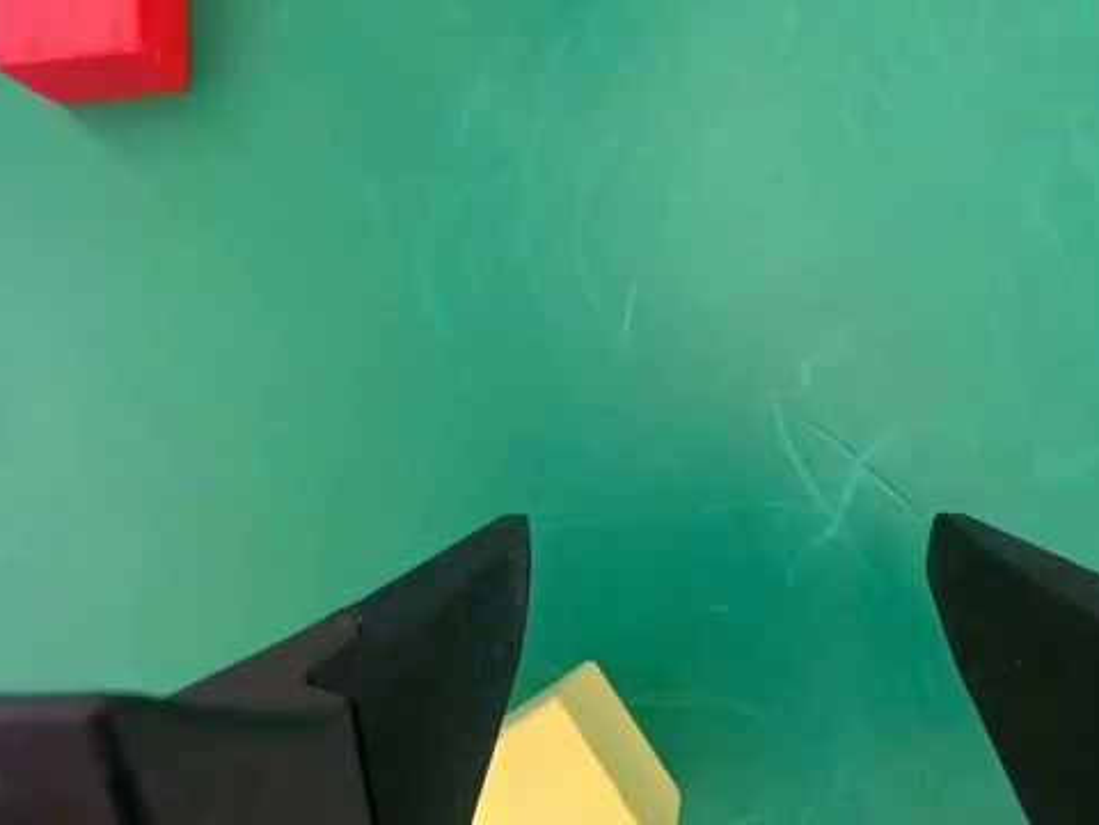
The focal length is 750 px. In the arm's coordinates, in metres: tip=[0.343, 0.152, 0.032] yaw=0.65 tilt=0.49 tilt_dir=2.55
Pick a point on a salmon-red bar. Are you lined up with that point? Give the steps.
Salmon-red bar: pixel (88, 49)
Spot straight below the gripper: (739, 534)
Gap right in the image ≈ -0.119 m
Gap up in the image ≈ 0.089 m
Image right, in the arm's axes = (cos(yaw), sin(yaw)) = (cos(0.65), sin(0.65)) = (0.796, 0.605)
Image up, in the arm's axes = (-sin(yaw), cos(yaw)) = (-0.605, 0.796)
Move = gap right · image right + gap up · image up = -0.119 · (0.796, 0.605) + 0.089 · (-0.605, 0.796) = (-0.149, -0.001) m
New position = tip + move = (0.343, 0.152) + (-0.149, -0.001) = (0.194, 0.151) m
Distance to move = √((-0.149)² + (-0.001)²) = 0.149 m
Lined up (within 0.02 m)? 0.149 ≥ 0.02, so no
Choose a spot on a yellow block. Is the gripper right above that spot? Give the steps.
Yellow block: pixel (575, 775)
Spot straight below the gripper: (739, 534)
Gap right in the image ≈ -0.022 m
Gap up in the image ≈ -0.032 m
Image right, in the arm's axes = (cos(yaw), sin(yaw)) = (cos(0.65), sin(0.65)) = (0.796, 0.605)
Image up, in the arm's axes = (-sin(yaw), cos(yaw)) = (-0.605, 0.796)
Move = gap right · image right + gap up · image up = -0.022 · (0.796, 0.605) + (-0.032) · (-0.605, 0.796) = (0.002, -0.039) m
New position = tip + move = (0.343, 0.152) + (0.002, -0.039) = (0.345, 0.113) m
Distance to move = √(0.002² + (-0.039)²) = 0.039 m
Lined up (within 0.02 m)? 0.039 ≥ 0.02, so no
